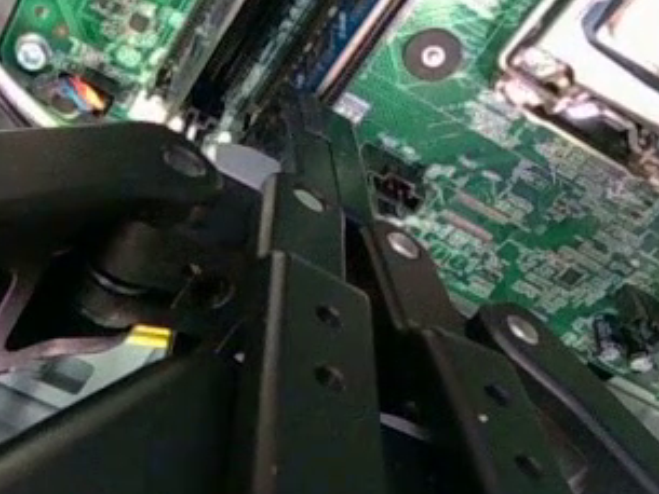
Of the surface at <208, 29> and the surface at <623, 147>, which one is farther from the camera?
the surface at <623, 147>

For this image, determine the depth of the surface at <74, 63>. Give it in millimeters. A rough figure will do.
roughly 179 millimetres

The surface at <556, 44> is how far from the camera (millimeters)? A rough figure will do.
roughly 175 millimetres

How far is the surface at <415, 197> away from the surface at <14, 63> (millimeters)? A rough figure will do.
roughly 95 millimetres

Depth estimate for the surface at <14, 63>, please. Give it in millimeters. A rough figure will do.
roughly 177 millimetres

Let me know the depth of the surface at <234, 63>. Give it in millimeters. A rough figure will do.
roughly 177 millimetres

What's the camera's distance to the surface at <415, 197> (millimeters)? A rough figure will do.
roughly 200 millimetres

